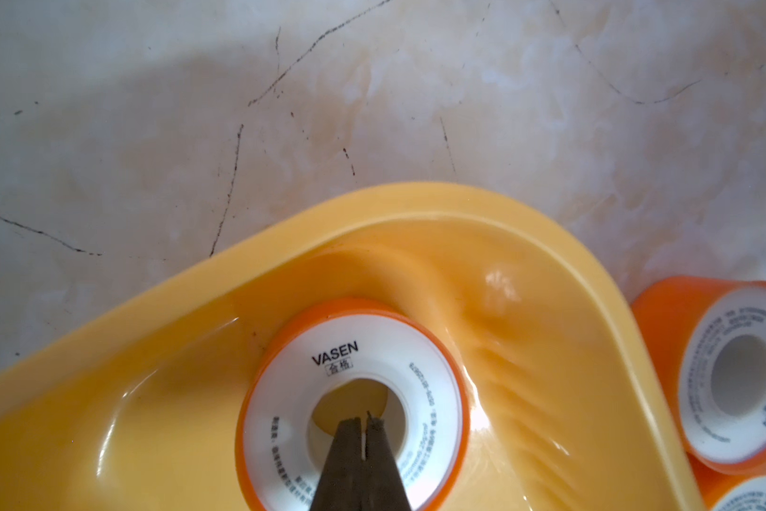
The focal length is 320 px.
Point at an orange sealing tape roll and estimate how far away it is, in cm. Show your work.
Position in the image: (722, 330)
Edge pixels: (718, 279), (718, 471)
Span in pixels = 471 - 279 = 192 px
Actual span: about 7.1 cm
Distance from the camera = focal length * actual span / span in pixels = 320 * 7.1 / 192 = 11.8 cm
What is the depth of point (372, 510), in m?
0.062
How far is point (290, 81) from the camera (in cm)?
10.7
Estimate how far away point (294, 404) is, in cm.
9.3
